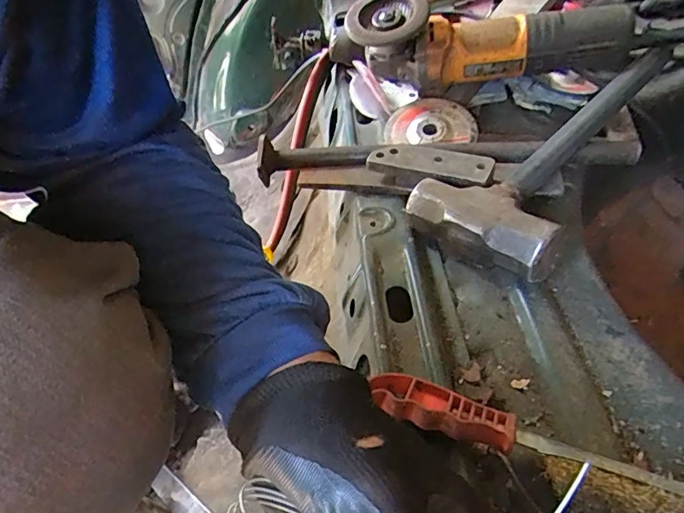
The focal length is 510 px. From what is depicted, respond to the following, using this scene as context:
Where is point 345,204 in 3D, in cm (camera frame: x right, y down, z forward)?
(0.3, -5.6, 54.9)

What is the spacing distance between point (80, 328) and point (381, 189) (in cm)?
36.3

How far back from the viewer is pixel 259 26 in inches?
35.02

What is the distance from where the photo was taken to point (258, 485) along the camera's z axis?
0.234 meters

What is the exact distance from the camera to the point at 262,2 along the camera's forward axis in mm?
870

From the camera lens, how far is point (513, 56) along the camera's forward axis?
540 millimetres

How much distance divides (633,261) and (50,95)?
59.5 cm

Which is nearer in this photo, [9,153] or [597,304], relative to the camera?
[9,153]

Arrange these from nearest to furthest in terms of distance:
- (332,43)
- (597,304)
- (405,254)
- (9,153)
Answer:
1. (9,153)
2. (597,304)
3. (405,254)
4. (332,43)

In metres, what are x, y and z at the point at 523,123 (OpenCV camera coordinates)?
(0.208, -0.152, 0.596)

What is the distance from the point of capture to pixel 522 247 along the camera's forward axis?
1.247 feet

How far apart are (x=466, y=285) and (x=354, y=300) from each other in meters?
0.097

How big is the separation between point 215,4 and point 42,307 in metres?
0.953

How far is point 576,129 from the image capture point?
1.515 ft

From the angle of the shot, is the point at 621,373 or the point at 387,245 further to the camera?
the point at 387,245

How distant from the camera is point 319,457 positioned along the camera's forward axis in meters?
0.191

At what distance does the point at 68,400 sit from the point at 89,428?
0.043ft

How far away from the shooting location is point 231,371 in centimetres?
24.5

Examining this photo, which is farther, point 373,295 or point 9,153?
point 373,295

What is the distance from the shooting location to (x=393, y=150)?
0.508 meters

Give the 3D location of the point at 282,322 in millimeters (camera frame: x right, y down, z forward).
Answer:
(-29, 33, 250)

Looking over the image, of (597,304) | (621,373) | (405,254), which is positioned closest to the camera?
(621,373)

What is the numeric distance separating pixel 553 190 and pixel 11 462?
454mm
